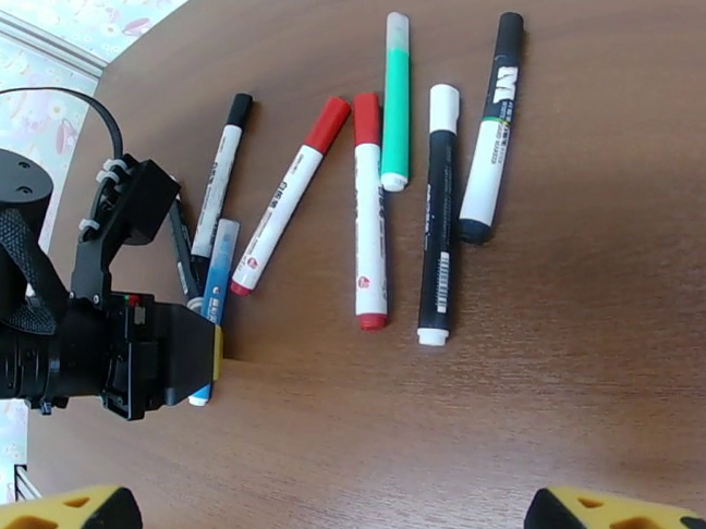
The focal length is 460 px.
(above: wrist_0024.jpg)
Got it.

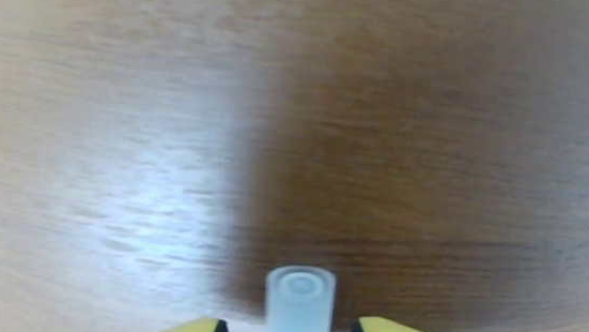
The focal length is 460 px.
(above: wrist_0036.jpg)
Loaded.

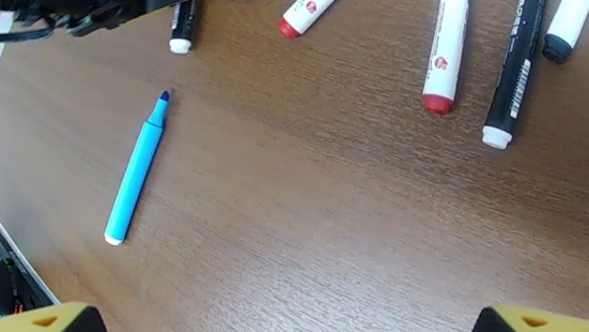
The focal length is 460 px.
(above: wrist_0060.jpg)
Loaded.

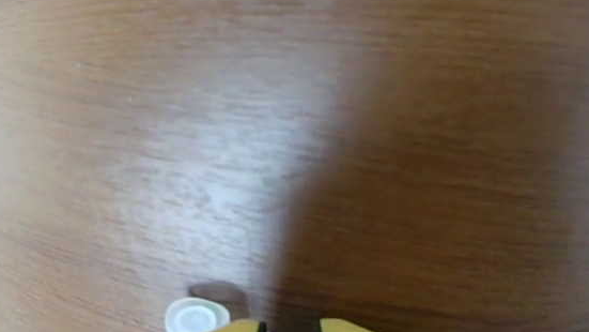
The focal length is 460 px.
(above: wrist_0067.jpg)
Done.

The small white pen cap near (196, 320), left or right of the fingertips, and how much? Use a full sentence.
To line the gripper up with the small white pen cap near (196, 320), it needs to move 2.7 centimeters to the left.
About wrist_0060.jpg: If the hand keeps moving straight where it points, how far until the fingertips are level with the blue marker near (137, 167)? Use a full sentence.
Counting only the direction the gripper points, the blue marker near (137, 167) is ahead of the jaw tips by 19.8 centimeters.
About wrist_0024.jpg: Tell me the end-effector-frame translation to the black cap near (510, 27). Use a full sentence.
Getting the fingertips onto the black cap near (510, 27) requires moving 9.4 centimeters to the right, 11.5 centimeters up and 20.7 centimeters forward.
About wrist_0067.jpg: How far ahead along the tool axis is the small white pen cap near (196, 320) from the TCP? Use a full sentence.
Projected onto the approach axis, the distance from the fingertips to the small white pen cap near (196, 320) comes to 0.6 centimeters.
